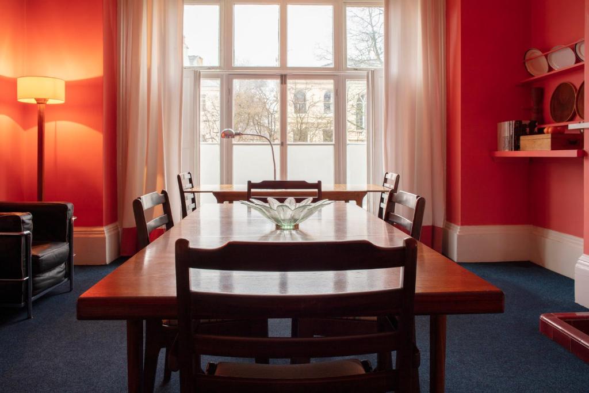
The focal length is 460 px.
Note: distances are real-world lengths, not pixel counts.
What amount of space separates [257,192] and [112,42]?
7.16ft

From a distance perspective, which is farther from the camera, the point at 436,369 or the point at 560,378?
the point at 560,378

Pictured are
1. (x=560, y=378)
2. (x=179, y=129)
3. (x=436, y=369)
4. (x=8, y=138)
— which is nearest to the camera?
(x=436, y=369)

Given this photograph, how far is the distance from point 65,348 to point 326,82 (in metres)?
3.83

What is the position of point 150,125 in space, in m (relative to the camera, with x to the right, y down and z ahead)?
(-1.52, -0.75, 4.89)

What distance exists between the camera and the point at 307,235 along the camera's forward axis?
1.82 meters

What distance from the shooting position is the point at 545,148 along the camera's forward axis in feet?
12.6

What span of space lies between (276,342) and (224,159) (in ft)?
14.7

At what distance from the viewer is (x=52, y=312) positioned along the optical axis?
309cm

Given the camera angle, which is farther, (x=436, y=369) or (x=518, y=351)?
(x=518, y=351)

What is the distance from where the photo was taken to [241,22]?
5.27 meters

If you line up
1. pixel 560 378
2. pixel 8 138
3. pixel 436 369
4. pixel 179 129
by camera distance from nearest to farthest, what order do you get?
1. pixel 436 369
2. pixel 560 378
3. pixel 8 138
4. pixel 179 129

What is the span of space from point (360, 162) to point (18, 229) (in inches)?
139

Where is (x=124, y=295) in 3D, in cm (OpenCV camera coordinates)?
(-38, 22, 104)

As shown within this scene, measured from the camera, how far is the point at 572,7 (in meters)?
3.92

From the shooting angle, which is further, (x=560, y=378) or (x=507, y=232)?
(x=507, y=232)

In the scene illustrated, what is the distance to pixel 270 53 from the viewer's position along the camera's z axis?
5285 mm

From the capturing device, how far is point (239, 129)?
5.26 m

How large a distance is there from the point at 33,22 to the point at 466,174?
14.8 feet

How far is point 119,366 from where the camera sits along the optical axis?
2.28 m

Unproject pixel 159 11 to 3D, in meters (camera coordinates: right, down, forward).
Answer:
(-1.42, -1.95, 4.89)

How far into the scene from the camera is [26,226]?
2957mm

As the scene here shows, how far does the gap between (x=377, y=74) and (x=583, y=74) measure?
2.03m
